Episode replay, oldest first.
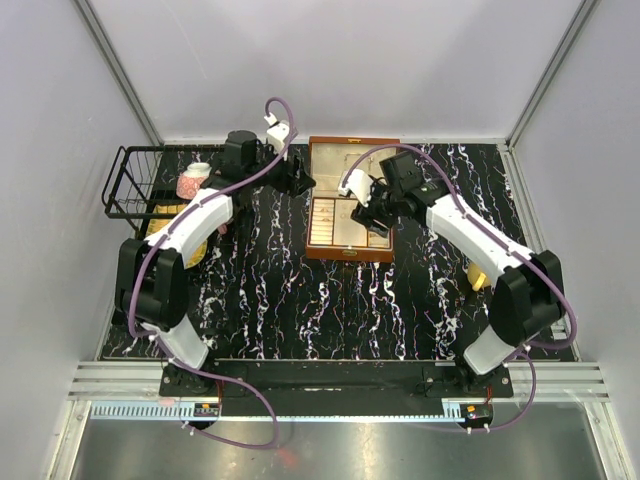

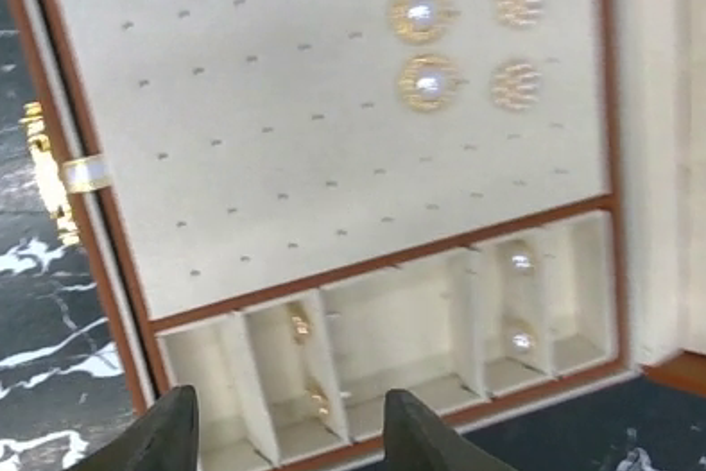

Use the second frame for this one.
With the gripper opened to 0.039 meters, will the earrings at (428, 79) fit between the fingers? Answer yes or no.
yes
